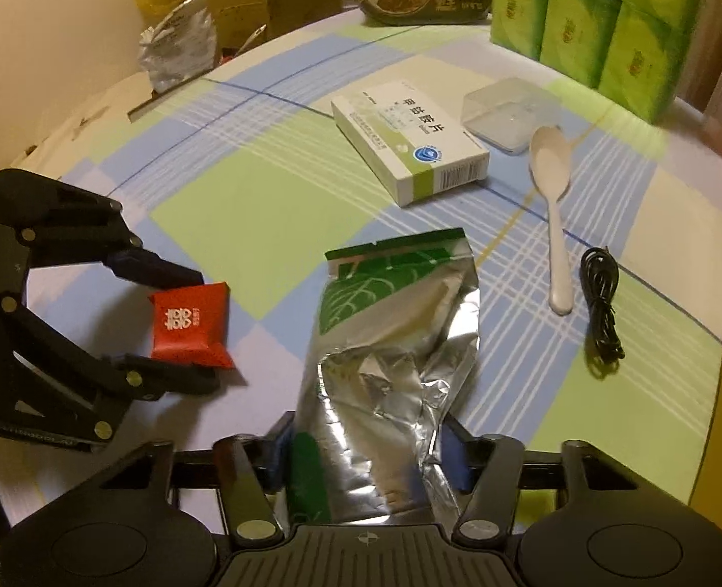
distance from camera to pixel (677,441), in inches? 5.6
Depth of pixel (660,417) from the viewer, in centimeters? 15.1
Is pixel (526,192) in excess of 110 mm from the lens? Yes.
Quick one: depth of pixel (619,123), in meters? 0.306
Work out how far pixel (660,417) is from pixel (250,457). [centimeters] 20.2
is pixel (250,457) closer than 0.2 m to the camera Yes.
